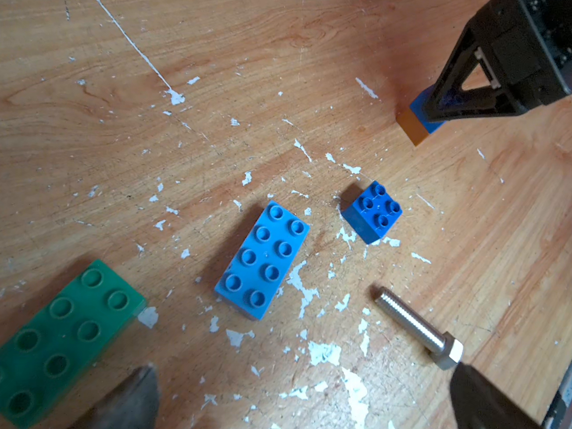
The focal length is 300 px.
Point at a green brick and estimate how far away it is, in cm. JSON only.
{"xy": [25, 377], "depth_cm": 12.8}
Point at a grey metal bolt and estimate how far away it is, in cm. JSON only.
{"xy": [443, 346], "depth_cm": 20.2}
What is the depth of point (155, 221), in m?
0.183
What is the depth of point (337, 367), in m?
0.190
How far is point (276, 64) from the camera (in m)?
0.258
